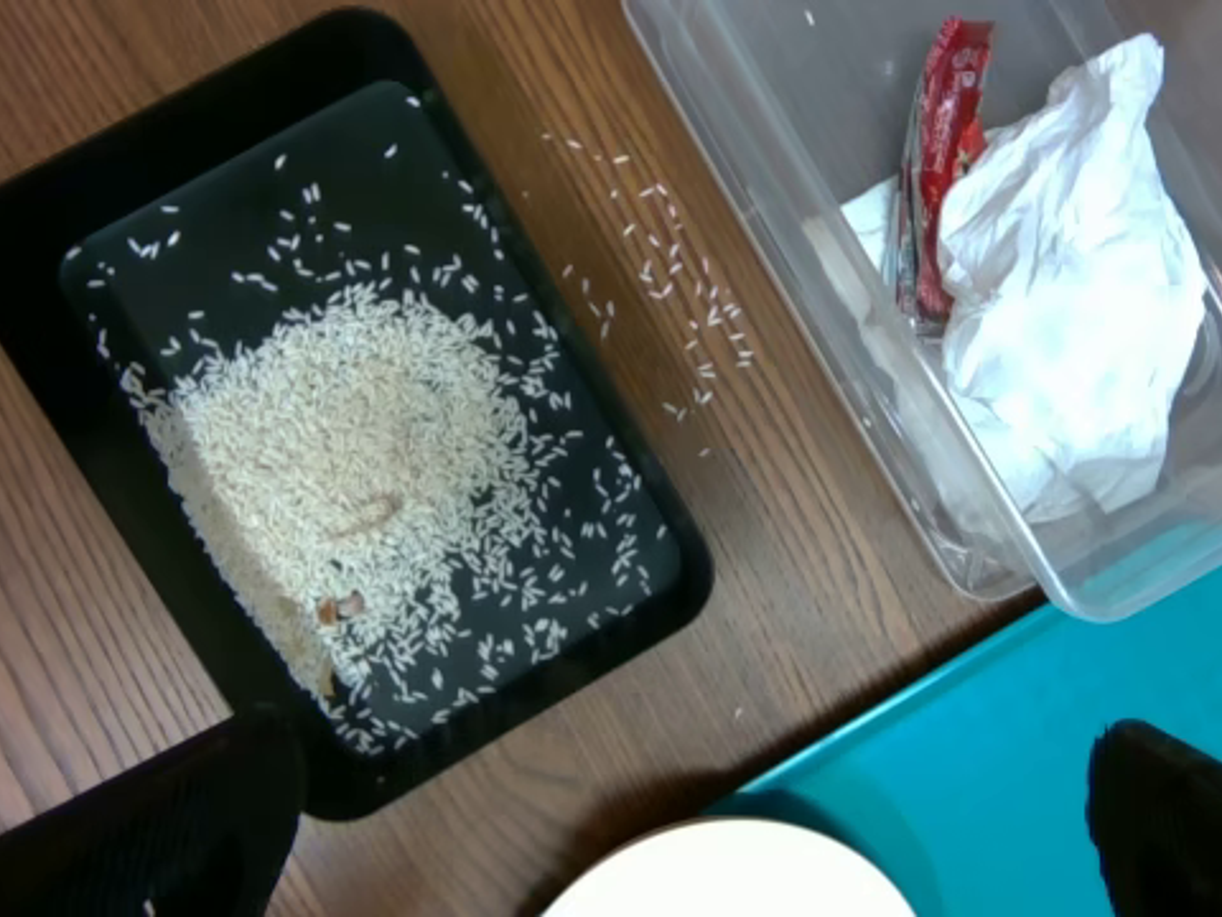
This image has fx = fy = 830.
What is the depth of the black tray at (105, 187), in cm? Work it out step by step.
True size: about 28.7 cm
Edge pixels: (155, 107), (519, 723)
Size in pixels = sqrt((519 - 155)^2 + (723 - 107)^2) = 716 px
Distance from the camera = focal length * true size / size in pixels = 830 * 28.7 / 716 = 33.3 cm
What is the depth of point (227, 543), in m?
0.339
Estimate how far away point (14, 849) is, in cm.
6.1
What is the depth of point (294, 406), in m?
0.342
